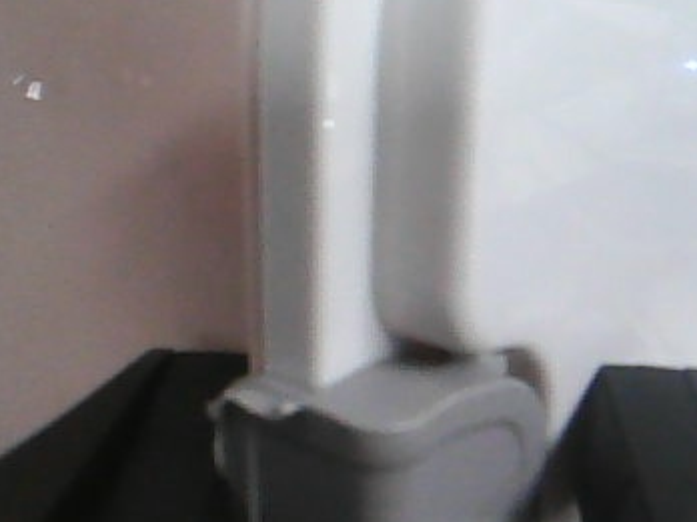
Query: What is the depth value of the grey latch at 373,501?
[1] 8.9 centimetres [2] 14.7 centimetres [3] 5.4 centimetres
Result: [1]
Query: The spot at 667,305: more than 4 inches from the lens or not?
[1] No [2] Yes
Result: [2]
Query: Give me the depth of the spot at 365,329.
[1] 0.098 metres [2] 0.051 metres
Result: [1]
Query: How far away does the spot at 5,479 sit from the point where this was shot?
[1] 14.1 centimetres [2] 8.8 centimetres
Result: [2]
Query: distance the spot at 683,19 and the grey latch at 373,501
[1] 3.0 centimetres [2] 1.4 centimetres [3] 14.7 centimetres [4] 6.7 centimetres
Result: [4]
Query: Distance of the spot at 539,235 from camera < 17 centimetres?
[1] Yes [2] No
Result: [1]
